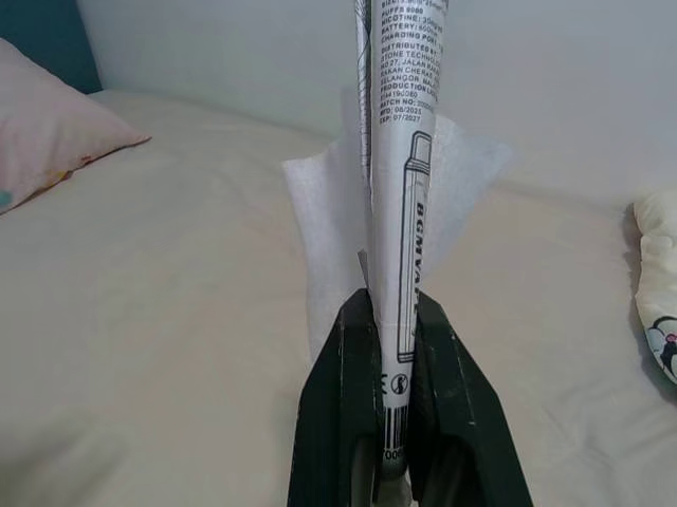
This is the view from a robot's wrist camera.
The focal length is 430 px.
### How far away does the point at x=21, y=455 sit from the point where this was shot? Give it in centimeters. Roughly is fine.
39 centimeters.

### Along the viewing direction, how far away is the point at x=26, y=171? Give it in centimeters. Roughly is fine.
73 centimeters.

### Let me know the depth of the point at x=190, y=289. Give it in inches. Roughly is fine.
22 inches.

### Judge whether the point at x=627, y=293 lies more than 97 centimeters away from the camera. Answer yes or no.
No.

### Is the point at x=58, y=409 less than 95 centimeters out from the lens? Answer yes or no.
Yes.

